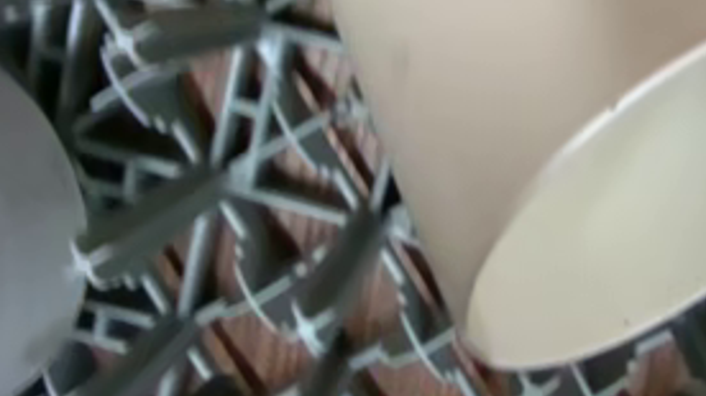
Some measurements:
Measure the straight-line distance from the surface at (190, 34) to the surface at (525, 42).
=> 12.4 centimetres
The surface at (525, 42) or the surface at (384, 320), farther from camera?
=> The surface at (384, 320)
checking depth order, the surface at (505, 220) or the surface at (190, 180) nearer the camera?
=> The surface at (505, 220)
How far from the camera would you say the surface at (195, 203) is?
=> 25.6 centimetres
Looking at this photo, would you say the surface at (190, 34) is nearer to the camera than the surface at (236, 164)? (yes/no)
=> Yes
